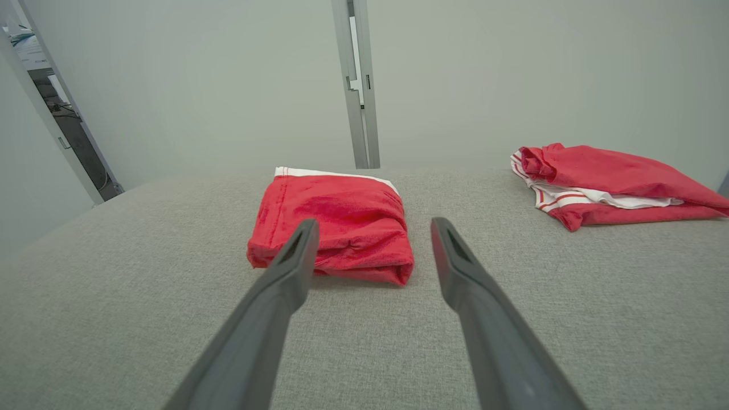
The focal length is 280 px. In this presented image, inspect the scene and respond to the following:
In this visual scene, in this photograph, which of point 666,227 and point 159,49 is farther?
point 159,49

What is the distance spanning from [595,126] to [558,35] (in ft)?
0.806

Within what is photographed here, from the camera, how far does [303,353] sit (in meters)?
0.219

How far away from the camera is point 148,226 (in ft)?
1.365

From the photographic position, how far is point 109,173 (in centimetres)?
108.8

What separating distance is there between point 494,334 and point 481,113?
0.767 meters

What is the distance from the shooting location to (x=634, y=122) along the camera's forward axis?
0.667m

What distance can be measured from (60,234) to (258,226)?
1.484 feet

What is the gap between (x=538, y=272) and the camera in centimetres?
25.6

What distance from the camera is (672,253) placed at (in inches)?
10.14

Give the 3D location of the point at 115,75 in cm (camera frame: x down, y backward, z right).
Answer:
(-41.6, -87.3, -80.2)

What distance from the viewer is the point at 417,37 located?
26.44 inches

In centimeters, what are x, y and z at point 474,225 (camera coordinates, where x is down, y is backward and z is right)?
(2.5, -32.2, 12.7)

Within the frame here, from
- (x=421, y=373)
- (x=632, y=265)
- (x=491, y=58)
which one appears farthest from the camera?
(x=491, y=58)

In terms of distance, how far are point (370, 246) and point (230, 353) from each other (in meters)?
0.197

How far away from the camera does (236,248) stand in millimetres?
337

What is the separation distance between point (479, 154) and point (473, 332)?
790 mm

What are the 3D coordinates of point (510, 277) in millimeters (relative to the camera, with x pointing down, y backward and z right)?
(67, -255, 133)

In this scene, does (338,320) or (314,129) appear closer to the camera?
(338,320)

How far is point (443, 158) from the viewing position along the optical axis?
808 mm

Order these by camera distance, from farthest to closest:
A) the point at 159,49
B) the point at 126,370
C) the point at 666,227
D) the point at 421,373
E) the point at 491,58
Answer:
1. the point at 159,49
2. the point at 491,58
3. the point at 666,227
4. the point at 126,370
5. the point at 421,373

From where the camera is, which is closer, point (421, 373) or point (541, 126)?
point (421, 373)

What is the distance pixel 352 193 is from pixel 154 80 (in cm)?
93.4
